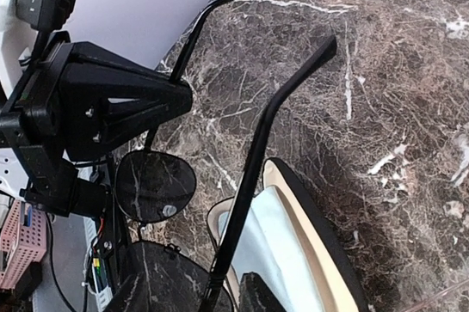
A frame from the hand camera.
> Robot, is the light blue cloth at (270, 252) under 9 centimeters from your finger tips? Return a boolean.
false
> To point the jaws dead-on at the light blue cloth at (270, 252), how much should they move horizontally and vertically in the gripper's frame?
right: 6.8 centimeters, then down: 10.8 centimeters
